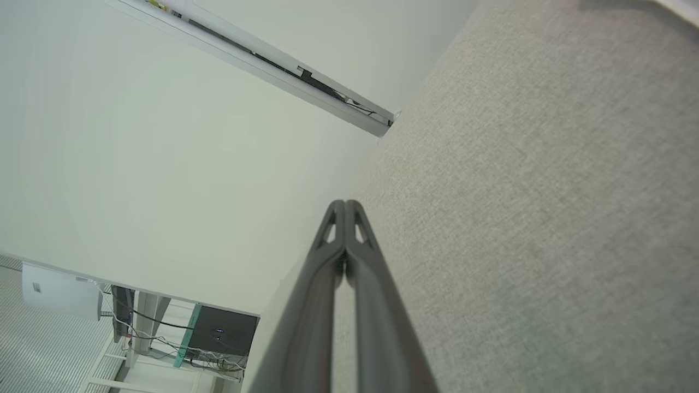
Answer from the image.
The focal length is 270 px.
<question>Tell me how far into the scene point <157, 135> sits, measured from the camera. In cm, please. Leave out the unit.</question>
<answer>68.2</answer>
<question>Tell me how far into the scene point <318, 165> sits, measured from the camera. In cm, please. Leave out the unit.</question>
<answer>75.1</answer>
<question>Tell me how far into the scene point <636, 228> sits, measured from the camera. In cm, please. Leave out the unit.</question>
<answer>10.3</answer>
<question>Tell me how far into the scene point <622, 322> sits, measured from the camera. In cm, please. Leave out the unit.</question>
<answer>9.7</answer>
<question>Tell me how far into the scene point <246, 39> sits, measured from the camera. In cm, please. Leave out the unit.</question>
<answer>56.7</answer>
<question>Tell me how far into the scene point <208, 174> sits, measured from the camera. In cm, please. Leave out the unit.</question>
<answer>75.6</answer>
